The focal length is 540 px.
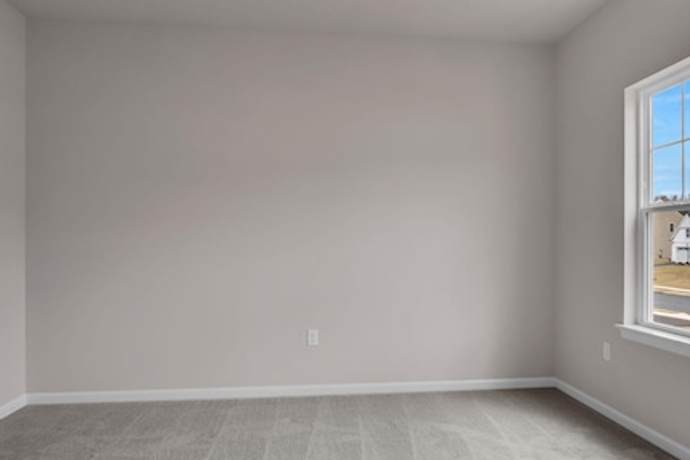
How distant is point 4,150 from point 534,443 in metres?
4.04

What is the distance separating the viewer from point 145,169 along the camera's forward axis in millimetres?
4352

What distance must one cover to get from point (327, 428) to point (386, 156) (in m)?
2.13

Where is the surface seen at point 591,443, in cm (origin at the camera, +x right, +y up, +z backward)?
(147, -128, -310)

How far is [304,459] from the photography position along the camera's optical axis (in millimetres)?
3044

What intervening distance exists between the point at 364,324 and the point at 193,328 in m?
1.32

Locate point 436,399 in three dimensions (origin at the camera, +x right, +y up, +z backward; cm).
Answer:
(71, -131, -412)

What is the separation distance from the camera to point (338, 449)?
3.17 metres

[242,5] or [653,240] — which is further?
[242,5]

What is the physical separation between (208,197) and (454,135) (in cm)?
202

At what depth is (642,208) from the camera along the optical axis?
3.38 m

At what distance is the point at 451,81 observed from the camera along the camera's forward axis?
4.47 meters

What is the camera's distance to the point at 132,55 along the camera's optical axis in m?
4.37

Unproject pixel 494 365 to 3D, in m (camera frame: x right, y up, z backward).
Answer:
(1.25, -1.14, -4.42)

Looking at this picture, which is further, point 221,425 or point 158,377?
point 158,377

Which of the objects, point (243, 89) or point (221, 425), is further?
point (243, 89)

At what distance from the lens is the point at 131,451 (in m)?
3.26

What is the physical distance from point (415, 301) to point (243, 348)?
141 cm

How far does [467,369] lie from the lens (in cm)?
440

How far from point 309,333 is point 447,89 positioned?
2.28m

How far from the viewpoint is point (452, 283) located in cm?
442
